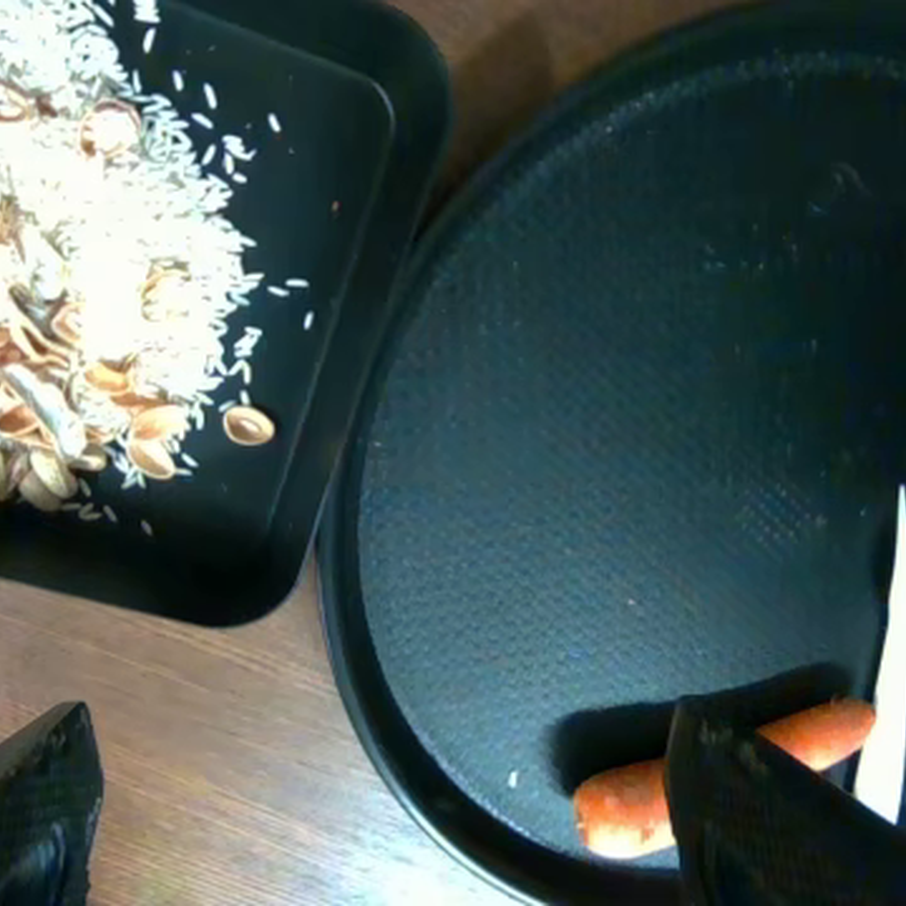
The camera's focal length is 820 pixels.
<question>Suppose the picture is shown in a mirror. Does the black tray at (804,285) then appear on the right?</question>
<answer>No</answer>
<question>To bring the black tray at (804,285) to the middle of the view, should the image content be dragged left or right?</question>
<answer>Left</answer>
